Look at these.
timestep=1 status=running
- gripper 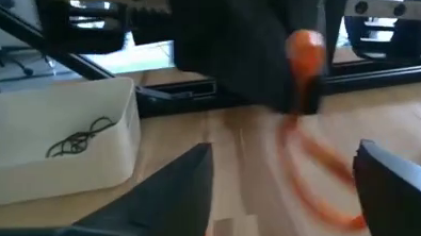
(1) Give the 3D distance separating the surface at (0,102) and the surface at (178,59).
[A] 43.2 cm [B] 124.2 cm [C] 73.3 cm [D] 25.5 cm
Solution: [A] 43.2 cm
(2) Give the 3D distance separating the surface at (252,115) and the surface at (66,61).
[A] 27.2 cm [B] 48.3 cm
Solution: [A] 27.2 cm
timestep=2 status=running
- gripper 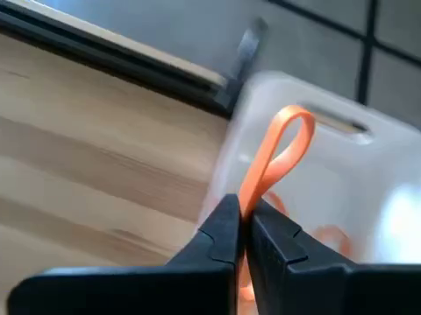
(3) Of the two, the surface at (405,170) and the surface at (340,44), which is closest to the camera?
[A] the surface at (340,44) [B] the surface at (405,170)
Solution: [B] the surface at (405,170)
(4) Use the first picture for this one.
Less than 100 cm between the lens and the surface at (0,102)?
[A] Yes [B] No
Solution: [A] Yes
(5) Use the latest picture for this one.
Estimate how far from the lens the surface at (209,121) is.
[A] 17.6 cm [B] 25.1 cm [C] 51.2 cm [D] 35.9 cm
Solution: [B] 25.1 cm
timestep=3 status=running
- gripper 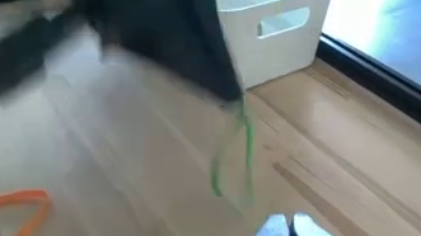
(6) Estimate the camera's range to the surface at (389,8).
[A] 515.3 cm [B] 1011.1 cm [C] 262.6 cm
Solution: [C] 262.6 cm
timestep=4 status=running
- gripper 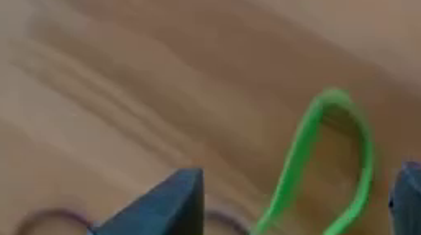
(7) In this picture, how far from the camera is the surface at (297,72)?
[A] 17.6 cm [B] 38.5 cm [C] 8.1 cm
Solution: [A] 17.6 cm
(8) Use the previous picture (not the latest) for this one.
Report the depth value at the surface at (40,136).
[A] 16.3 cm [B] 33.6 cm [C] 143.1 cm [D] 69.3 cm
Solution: [B] 33.6 cm
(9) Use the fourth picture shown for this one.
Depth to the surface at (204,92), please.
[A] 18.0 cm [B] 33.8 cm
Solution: [A] 18.0 cm
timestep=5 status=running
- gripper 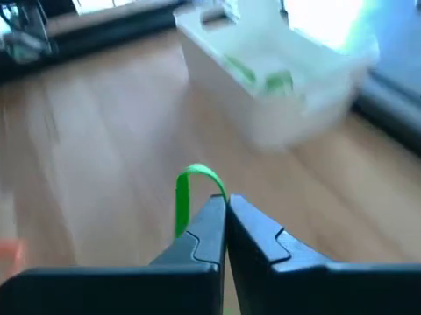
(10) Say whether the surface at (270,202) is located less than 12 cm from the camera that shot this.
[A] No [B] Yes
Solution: [A] No
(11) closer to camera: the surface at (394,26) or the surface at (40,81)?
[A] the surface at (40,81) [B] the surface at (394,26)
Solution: [A] the surface at (40,81)
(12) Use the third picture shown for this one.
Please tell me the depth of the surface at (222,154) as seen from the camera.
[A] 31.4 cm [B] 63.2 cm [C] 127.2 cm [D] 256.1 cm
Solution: [A] 31.4 cm
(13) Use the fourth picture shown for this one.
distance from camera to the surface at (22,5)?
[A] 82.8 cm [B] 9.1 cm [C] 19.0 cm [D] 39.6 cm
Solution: [C] 19.0 cm
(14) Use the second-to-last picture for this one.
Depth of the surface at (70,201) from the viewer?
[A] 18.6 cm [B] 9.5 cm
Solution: [A] 18.6 cm
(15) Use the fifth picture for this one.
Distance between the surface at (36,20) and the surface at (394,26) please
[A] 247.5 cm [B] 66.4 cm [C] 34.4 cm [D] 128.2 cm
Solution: [A] 247.5 cm
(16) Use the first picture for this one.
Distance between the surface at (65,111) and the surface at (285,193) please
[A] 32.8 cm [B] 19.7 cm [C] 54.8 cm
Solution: [A] 32.8 cm
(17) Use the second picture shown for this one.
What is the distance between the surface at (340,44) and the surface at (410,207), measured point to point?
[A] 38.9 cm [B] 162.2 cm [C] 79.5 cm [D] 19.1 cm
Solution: [B] 162.2 cm
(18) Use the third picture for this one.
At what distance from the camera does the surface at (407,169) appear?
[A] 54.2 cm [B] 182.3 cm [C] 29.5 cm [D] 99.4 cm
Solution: [C] 29.5 cm
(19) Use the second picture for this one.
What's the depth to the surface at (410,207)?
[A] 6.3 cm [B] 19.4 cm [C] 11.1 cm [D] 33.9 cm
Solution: [B] 19.4 cm
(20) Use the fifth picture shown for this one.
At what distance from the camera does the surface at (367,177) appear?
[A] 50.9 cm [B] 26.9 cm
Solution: [B] 26.9 cm
